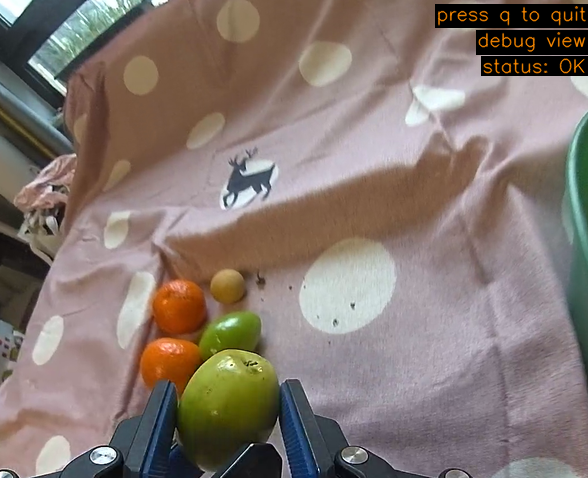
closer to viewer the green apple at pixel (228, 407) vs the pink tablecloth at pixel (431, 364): the green apple
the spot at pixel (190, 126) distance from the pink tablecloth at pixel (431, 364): 48 centimeters
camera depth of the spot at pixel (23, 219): 108 centimeters
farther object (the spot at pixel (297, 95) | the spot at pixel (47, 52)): the spot at pixel (47, 52)
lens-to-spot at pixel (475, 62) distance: 31 centimeters
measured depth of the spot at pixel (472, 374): 15 centimeters
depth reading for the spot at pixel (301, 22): 42 centimeters
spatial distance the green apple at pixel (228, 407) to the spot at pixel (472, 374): 12 centimeters
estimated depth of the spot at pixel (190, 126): 51 centimeters
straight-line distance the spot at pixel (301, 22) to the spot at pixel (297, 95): 13 centimeters
